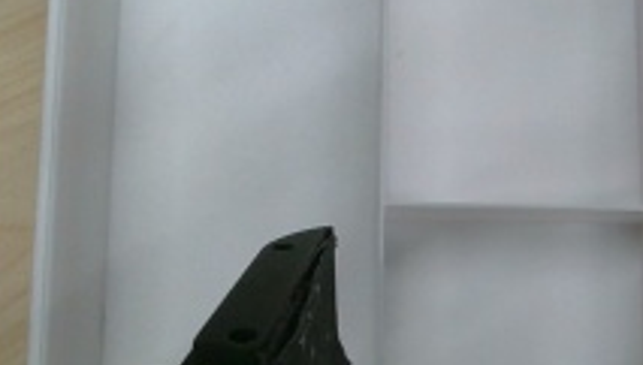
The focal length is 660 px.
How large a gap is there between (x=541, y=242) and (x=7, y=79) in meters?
0.155

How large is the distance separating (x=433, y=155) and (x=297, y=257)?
0.329ft

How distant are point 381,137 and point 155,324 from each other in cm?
8.0

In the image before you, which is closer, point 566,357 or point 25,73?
point 566,357

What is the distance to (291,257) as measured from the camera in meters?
0.095

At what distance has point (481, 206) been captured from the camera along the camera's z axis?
16.7 centimetres

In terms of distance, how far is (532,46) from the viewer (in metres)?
0.189

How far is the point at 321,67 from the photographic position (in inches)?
7.64

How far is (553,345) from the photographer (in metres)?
0.173

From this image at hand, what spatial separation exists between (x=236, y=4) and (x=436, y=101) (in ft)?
0.208

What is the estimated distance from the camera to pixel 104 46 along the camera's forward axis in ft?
0.637

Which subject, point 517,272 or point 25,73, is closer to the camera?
point 517,272

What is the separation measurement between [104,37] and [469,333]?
128mm

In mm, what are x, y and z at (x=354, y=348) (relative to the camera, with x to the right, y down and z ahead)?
(9, 46, 179)

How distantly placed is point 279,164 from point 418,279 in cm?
5.1

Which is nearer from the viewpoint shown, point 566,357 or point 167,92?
point 566,357

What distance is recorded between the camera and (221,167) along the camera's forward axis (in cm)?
19.2

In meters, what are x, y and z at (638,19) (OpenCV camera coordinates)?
(0.094, -0.049, 0.186)

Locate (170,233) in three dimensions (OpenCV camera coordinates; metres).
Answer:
(-0.040, 0.015, 0.190)

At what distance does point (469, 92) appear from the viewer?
188 mm

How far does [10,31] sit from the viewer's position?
8.01 inches
